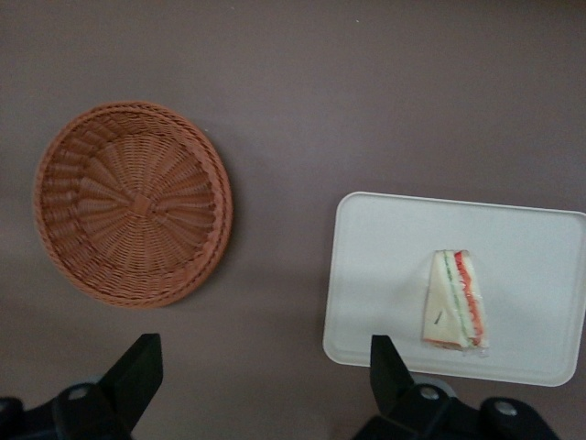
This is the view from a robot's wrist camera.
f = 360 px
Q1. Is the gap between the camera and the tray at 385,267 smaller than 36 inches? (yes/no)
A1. Yes.

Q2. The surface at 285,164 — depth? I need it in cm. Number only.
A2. 53.5

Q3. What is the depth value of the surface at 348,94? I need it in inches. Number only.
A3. 20.5

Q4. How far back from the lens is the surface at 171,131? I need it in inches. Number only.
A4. 20.0

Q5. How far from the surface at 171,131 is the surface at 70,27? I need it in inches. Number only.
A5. 9.3

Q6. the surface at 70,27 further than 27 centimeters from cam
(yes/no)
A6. Yes.

